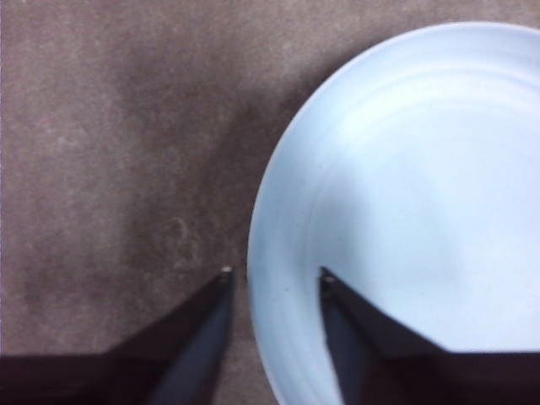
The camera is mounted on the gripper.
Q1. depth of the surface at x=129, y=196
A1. Around 17.9 cm.

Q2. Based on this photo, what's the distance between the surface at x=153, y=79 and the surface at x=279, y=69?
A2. Around 6.3 cm.

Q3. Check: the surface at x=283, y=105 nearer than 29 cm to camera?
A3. Yes.

